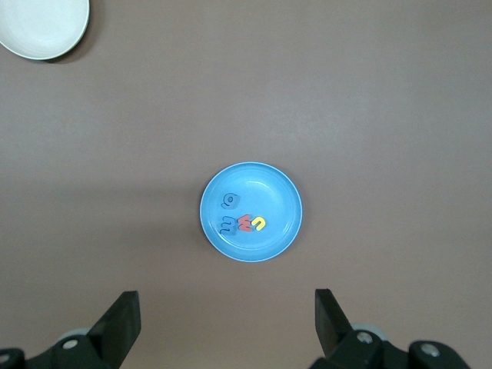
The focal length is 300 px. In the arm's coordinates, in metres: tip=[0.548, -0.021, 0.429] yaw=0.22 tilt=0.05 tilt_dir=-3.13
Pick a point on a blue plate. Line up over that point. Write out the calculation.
Blue plate: at (250, 207)
Going straight down, the gripper lands at: (250, 193)
Gap right in the picture ≈ 0.000 m
Gap up in the picture ≈ -0.028 m
Picture right, in the arm's axes = (cos(yaw), sin(yaw)) = (cos(0.22), sin(0.22)) = (0.976, 0.218)
Picture up, in the arm's axes = (-sin(yaw), cos(yaw)) = (-0.218, 0.976)
Move = gap right × picture right + gap up × picture up = 0.000 × (0.976, 0.218) + (-0.028) × (-0.218, 0.976) = (0.006, -0.027) m
Target = tip + move = (0.548, -0.021) + (0.006, -0.027) = (0.554, -0.048) m
Distance to move = √(0.006² + (-0.027)²) = 0.028 m
Lined up to begin with (within 0.02 m)? 0.028 ≥ 0.02, so no
